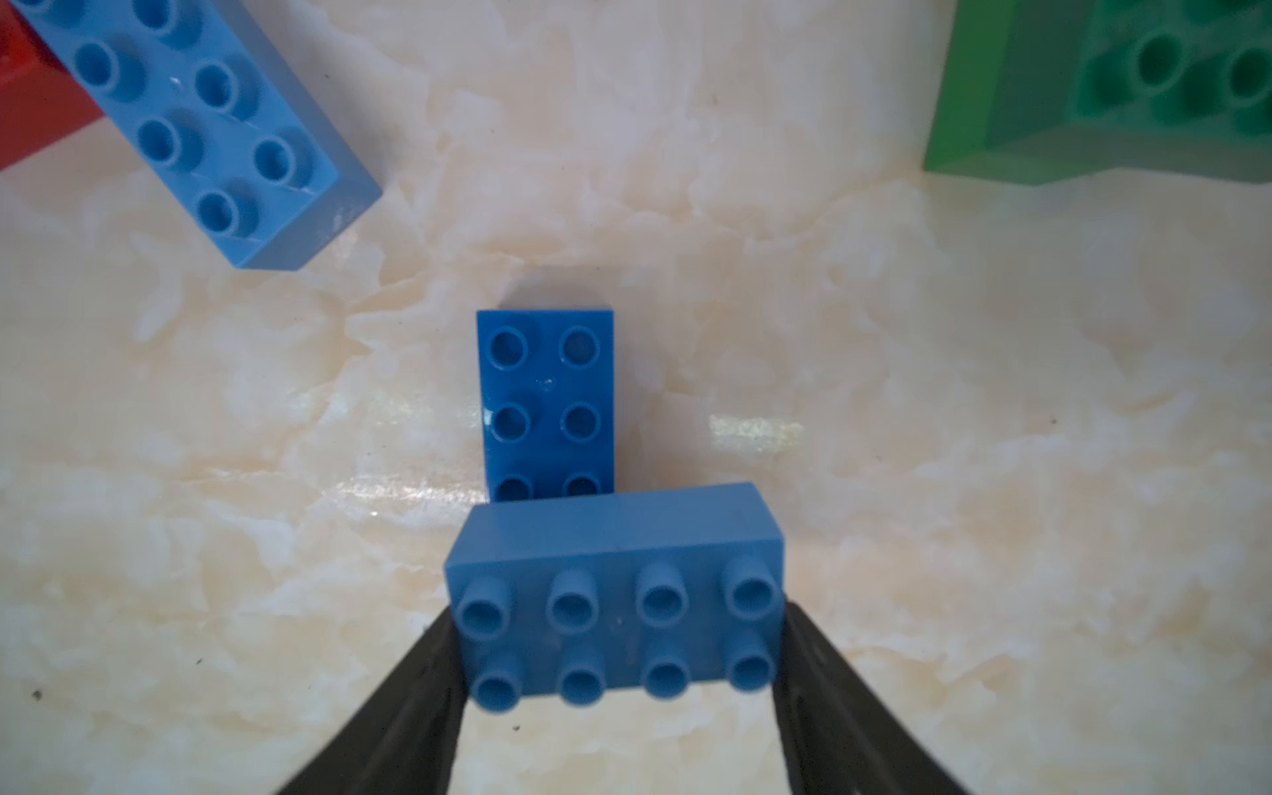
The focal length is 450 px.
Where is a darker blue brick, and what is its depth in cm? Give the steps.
Location: (546, 403)
Edge pixels: (482, 407), (613, 399)
Span in the image = sqrt((613 - 482)^2 + (407 - 399)^2) = 131 px
Physical span: about 3.0 cm
Depth = focal length * physical span / span in the image = 450 * 3.0 / 131 = 10.3 cm
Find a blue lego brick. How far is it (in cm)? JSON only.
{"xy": [616, 592], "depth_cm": 8.2}
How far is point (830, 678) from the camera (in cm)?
7.1
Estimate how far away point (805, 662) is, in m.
0.077
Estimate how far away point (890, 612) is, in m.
0.141
